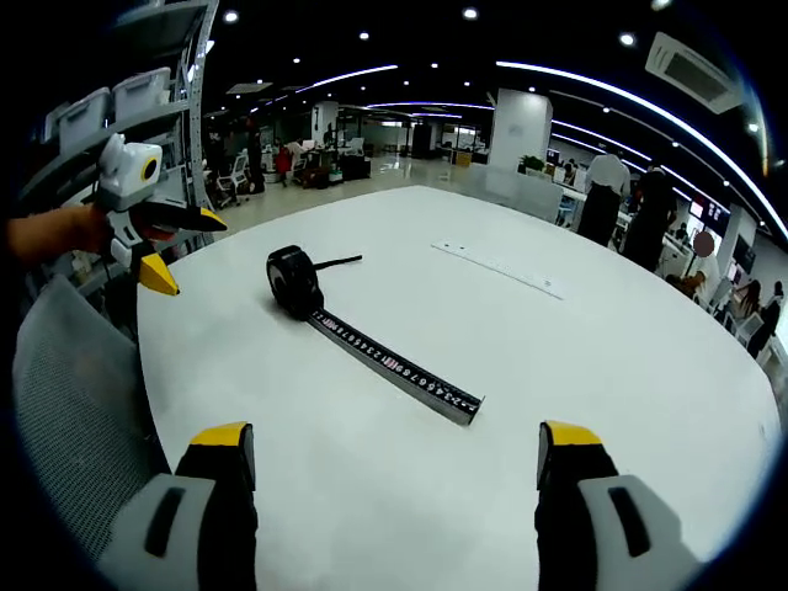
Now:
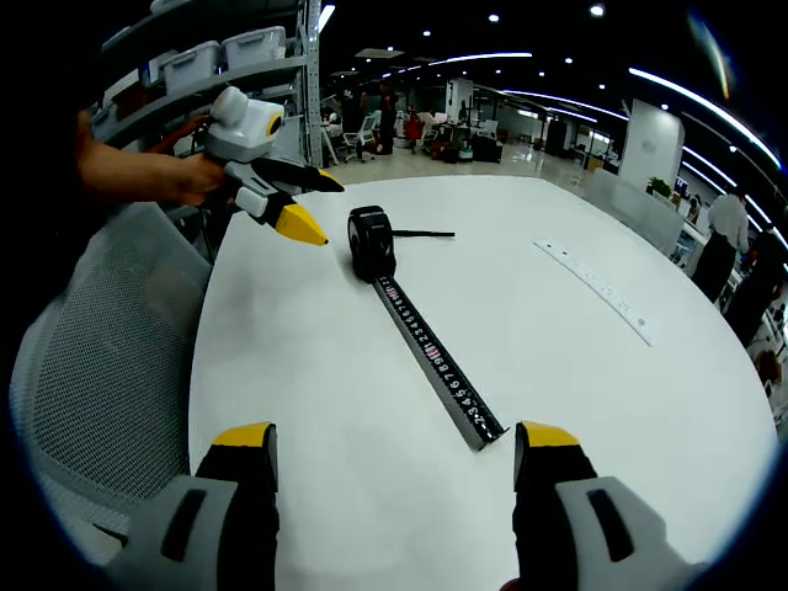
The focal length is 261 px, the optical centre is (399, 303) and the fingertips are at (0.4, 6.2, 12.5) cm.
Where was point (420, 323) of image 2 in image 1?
[368, 342]
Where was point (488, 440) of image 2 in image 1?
[472, 413]
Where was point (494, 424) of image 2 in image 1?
[470, 399]
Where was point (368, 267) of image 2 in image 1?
[299, 306]
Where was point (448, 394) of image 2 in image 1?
[421, 391]
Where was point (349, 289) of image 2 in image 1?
[287, 332]
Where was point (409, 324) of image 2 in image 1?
[359, 346]
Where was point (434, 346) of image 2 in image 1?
[389, 358]
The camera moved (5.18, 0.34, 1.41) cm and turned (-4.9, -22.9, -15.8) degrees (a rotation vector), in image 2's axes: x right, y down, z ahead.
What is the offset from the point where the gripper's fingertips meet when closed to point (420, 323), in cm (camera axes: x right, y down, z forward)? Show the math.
In image 1: (368, 342)
Lens distortion: small
With the camera's turn undone = (368, 342) rotated by (4.9, 22.9, 15.8) degrees = (466, 325)
Shift in x = 466 - 420 = 46 px
Pixels from centre = 466 - 399 = 67 px
Depth = (focal length * move right - pixels from centre * move ahead) / shift = (261 * 5.18 - 67 * 1.41) / 46 = (1351.98 - 94.47) / 46 = 1257.51 / 46 = 27.3 cm
Right of the camera = (x - centre x) * depth / focal length = (420 - 399) * 27.3 / 261 = 2.2 cm
Down from the camera = (y - centre y) * depth / focal length = (323 - 303) * 27.3 / 261 = 2.1 cm
From the fingertips = (right, down, depth) - fingertips = (2.2, 2.1, 27.3) - (0.4, 6.2, 12.5) = (1.8, -4.1, 14.8) cm
Would the fingertips close on that exact spot? no
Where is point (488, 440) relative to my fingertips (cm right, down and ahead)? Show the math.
In image 1: (472, 413)
Lens distortion: too large to triangulate
Depth: about 17.5 cm
Right of the camera: about 6.9 cm
Down from the camera: about 10.6 cm
From the fingertips = (right, down, depth) - fingertips = (6.9, 10.6, 17.5) - (0.4, 6.2, 12.5) = (6.5, 4.4, 5.0) cm
Would the fingertips close on that exact spot? no
